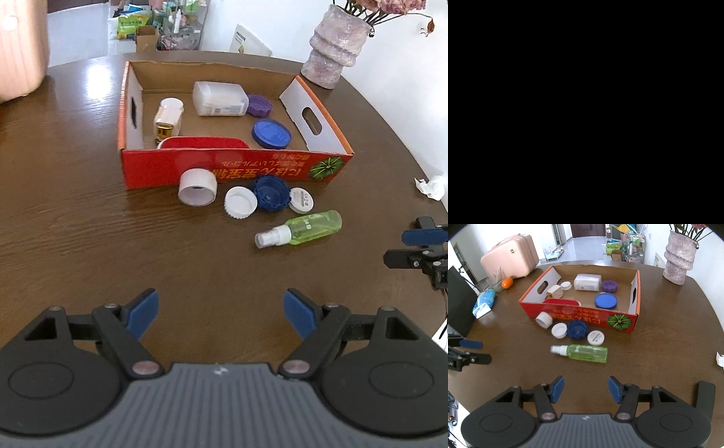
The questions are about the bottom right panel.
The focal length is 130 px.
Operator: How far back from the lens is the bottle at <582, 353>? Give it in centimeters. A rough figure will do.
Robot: 27
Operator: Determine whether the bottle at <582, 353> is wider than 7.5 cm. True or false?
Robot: false
